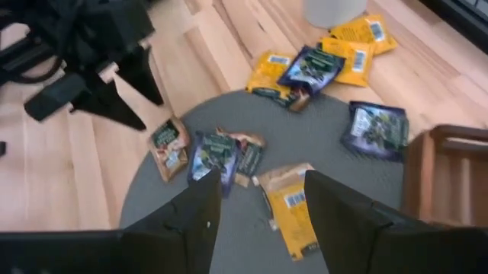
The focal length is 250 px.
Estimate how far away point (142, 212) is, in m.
0.327
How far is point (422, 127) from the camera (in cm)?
28.2
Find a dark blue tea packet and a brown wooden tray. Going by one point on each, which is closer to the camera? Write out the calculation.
Dark blue tea packet: pixel (216, 151), depth ≈ 32.1 cm
Brown wooden tray: pixel (446, 164), depth ≈ 25.3 cm
Depths: 25.3 < 32.1
Answer: brown wooden tray
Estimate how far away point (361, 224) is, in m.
0.065
